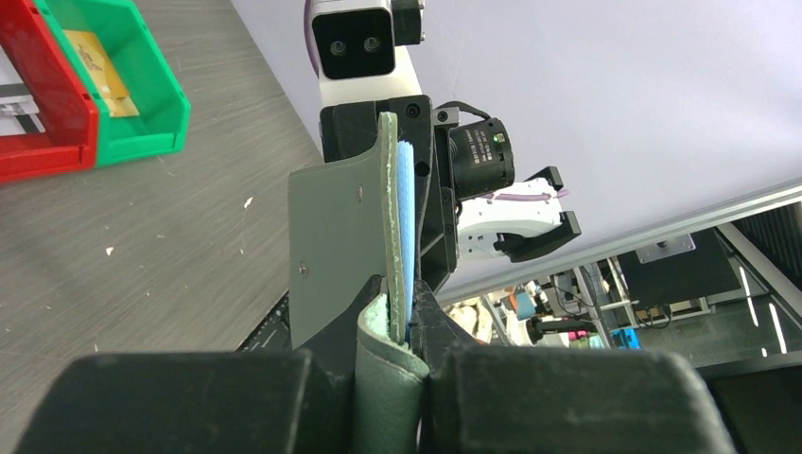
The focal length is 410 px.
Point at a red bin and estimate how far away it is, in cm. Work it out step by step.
Location: (54, 151)
Endpoints: (49, 29), (49, 174)
Apparent size = 174 - 29 = 145 px
Actual size ≈ 14.0 cm
Distance from the camera = focal length × actual size / apparent size = 410 × 14.0 / 145 = 39.6 cm
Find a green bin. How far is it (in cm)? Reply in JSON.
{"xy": [146, 79], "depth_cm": 51.3}
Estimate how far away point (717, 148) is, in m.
0.733
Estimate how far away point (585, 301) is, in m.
1.055
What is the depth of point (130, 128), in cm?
51.6
